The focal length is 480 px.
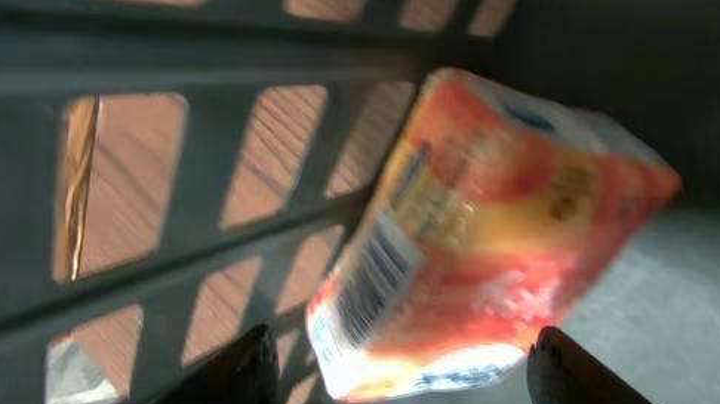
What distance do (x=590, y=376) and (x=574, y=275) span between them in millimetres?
24

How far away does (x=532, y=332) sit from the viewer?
3.88 inches

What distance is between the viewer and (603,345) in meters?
0.12

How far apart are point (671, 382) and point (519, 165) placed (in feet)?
0.28

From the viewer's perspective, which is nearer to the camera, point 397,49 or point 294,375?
point 397,49

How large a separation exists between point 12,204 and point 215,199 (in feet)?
0.09

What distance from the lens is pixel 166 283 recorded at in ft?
0.26

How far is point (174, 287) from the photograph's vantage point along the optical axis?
8.2 cm

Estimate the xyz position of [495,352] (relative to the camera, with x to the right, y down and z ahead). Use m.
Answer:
(0.029, 0.032, 0.101)

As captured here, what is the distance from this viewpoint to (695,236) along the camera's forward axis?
102 mm

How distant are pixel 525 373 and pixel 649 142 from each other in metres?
0.08

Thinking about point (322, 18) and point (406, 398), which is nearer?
point (322, 18)

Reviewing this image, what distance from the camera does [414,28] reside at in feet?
0.28

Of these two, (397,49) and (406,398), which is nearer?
(397,49)

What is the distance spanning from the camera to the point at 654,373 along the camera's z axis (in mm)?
118

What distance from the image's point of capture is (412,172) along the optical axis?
0.08m

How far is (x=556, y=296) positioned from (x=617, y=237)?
16 mm

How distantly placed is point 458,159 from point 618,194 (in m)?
0.03

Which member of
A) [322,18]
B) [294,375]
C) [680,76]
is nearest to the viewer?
[322,18]

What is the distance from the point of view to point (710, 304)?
104 millimetres

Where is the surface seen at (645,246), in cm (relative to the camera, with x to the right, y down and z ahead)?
(6.7, 1.1, 10.9)

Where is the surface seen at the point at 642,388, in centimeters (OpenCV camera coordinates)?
(7.4, 4.9, 12.1)

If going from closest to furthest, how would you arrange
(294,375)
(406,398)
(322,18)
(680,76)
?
1. (322,18)
2. (680,76)
3. (294,375)
4. (406,398)
